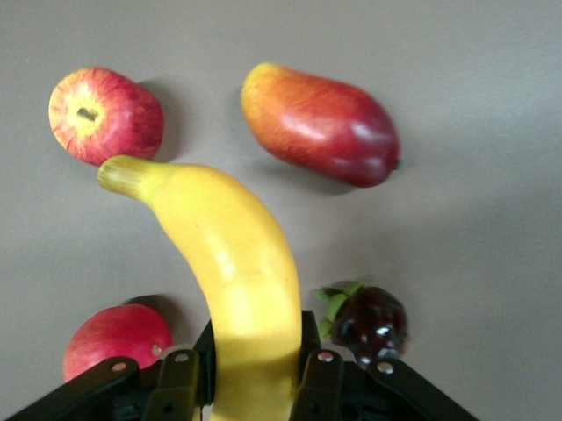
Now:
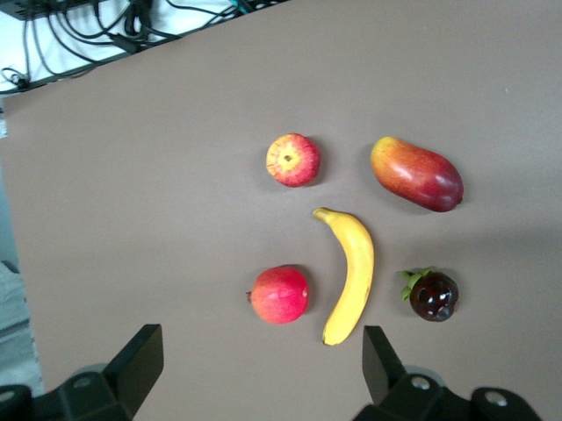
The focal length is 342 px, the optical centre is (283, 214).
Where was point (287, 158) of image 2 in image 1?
[85, 113]
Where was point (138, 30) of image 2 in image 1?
out of view
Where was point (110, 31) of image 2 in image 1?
out of view
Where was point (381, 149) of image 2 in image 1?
[253, 84]
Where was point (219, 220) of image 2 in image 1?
[19, 237]
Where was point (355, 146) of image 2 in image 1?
[221, 91]
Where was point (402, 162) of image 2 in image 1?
[290, 102]
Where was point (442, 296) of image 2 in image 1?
[380, 332]
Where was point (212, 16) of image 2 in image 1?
out of view
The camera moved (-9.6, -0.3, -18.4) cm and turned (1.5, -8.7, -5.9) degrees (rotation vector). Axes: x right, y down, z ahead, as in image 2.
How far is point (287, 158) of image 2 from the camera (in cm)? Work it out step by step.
Match in image 1: (85, 113)
Lens distortion: small
With the camera's turn undone = (85, 113) rotated by (-1.5, 8.7, 5.9) degrees = (160, 113)
Shift in x = 160 - 287 = -127 px
Pixels from centre = 160 - 283 = -123 px
Depth = (focal length * move right - pixels from centre * move ahead) / shift = (342 * (-9.6) - (-123) * (-18.4)) / (-127) = (-3283.2 - 2263.2) / (-127) = -5546.4 / (-127) = 43.7 cm
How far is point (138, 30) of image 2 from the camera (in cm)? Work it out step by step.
Match in image 1: out of view, so can't triangulate
Depth by eye ≈ 53.7 cm
